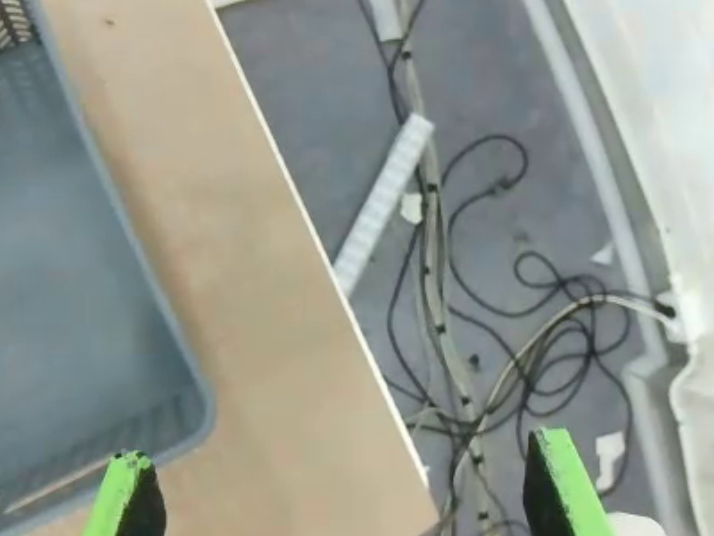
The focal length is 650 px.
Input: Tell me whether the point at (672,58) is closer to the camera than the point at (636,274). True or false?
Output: true
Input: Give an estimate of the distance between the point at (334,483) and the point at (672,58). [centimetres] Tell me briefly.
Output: I get 122 centimetres.
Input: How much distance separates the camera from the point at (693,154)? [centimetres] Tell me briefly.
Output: Depth: 132 centimetres.
